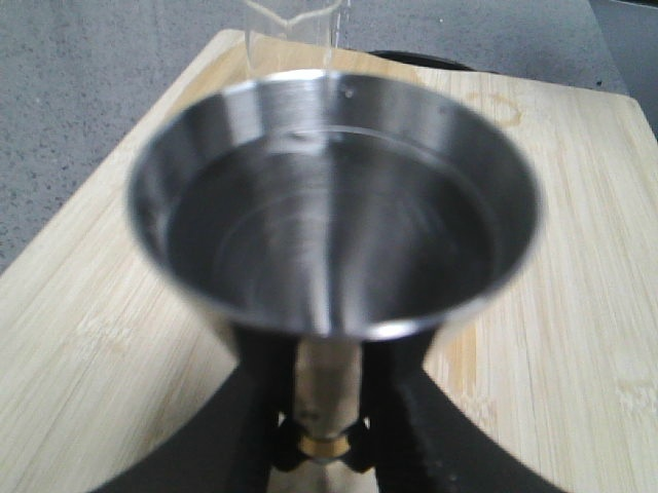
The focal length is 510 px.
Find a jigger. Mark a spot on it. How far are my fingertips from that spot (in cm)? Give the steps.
Where the fingertips would meet: at (328, 369), depth: about 11.6 cm
Jigger: at (339, 216), depth: about 10.4 cm
Forward = object depth - fingertip depth = 10.4 - 11.6 = -1.2 cm
Right of the fingertips: about 0.2 cm
Down from the fingertips: about -3.5 cm
Distance = sqrt(forward^2 + right^2 + down^2) = sqrt((-1.2)^2 + 0.2^2 + (-3.5)^2) = 3.7 cm
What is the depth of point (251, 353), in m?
0.064
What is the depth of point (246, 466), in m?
0.068
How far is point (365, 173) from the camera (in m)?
0.103
